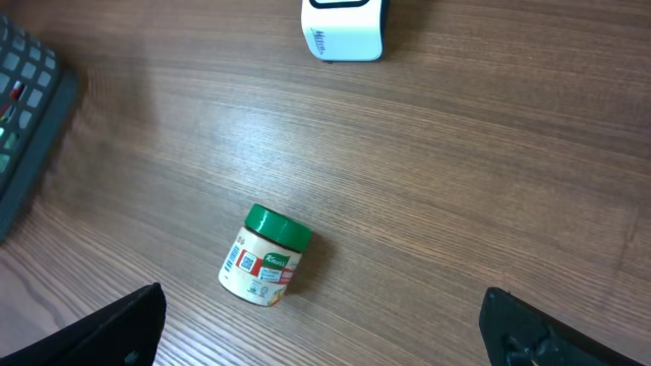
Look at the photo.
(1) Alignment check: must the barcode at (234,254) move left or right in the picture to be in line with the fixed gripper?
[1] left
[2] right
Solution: [2]
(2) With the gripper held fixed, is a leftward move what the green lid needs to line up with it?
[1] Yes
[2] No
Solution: [2]
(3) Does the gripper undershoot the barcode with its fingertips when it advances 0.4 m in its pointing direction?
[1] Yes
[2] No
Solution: [2]
